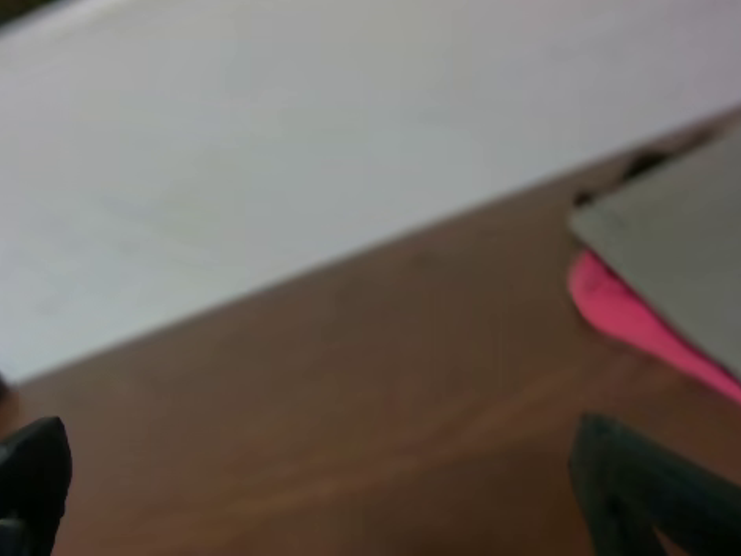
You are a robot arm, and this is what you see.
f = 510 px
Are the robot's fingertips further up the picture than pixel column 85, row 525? yes
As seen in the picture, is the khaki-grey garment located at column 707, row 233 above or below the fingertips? above
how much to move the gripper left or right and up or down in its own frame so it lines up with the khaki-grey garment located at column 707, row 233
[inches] 11.0 in to the right / 2.2 in down
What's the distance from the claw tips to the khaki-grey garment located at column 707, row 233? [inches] 15.6 in
